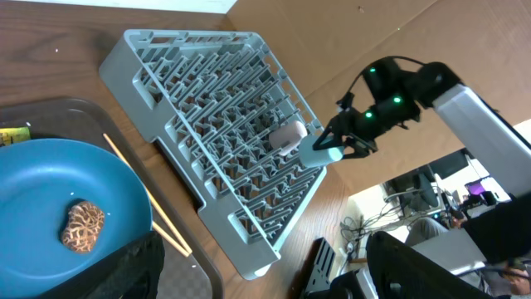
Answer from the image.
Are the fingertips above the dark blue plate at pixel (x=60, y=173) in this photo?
no

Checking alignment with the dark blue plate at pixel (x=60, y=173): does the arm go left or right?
left

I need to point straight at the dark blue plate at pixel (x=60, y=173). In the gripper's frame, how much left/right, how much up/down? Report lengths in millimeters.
left 274 mm, down 111 mm

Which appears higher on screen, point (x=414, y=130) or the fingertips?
point (x=414, y=130)

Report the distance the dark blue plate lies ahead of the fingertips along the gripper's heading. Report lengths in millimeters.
231 mm

